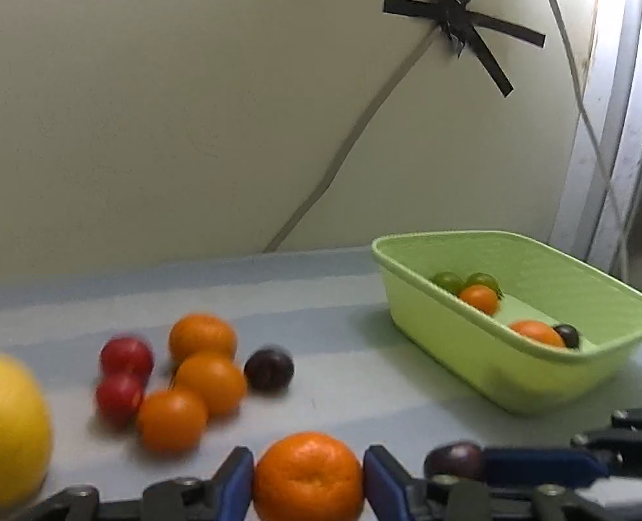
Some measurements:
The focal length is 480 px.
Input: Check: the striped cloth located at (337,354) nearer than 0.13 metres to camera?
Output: No.
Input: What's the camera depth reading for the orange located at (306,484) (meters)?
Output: I'd estimate 0.119 metres.
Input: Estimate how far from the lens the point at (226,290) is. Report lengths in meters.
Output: It's about 0.380 metres away.
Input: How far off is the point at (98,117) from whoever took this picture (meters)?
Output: I'd estimate 0.373 metres.
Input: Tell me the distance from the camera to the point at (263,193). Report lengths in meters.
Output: Maybe 0.469 metres.
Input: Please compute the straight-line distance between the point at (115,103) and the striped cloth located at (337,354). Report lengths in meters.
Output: ~0.281 metres
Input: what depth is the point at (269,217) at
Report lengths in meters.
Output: About 0.480 metres from the camera.
